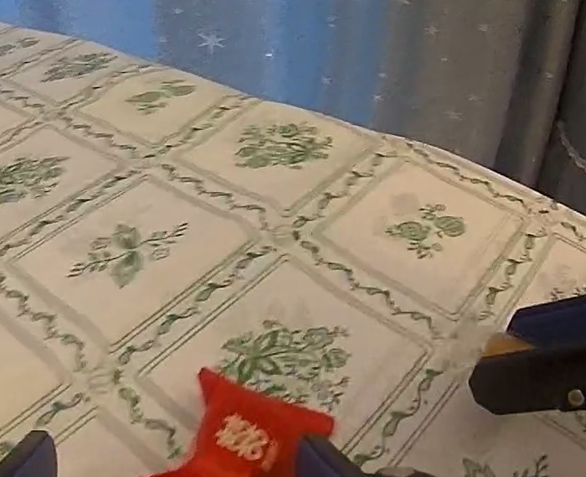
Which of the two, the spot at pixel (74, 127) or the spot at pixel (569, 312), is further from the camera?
the spot at pixel (74, 127)
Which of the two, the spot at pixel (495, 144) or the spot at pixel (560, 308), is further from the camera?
the spot at pixel (495, 144)
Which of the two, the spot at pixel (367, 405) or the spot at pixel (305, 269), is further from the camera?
the spot at pixel (305, 269)
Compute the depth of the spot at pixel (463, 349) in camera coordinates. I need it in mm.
~230 millimetres
